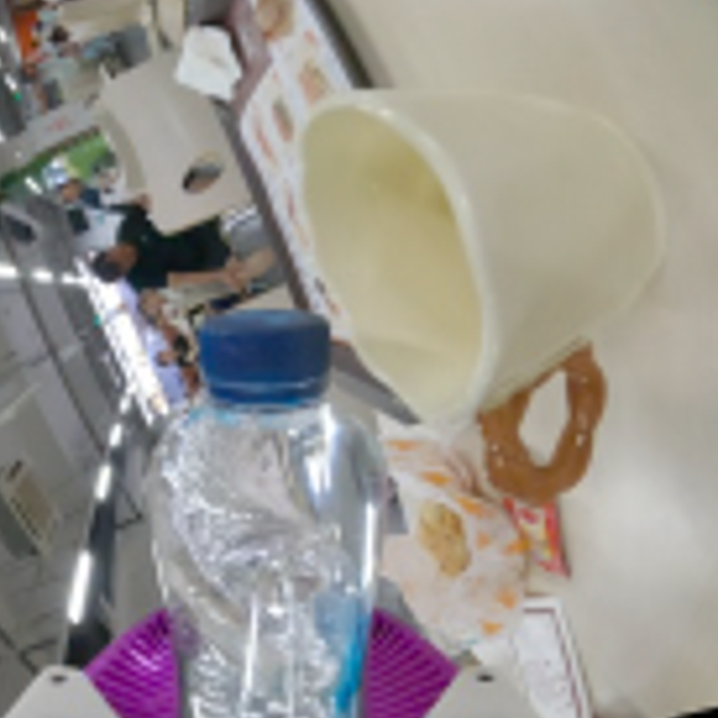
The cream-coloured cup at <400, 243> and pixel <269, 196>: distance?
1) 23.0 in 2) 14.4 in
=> 2
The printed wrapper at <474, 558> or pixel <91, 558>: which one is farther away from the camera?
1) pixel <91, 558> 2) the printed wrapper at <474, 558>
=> 1
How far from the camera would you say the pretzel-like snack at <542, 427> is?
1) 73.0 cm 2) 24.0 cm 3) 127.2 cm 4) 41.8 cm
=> 2
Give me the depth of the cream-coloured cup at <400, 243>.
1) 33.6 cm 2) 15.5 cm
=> 2
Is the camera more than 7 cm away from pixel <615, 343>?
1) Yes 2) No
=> 1
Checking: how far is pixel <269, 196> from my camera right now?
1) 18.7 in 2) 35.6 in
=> 1
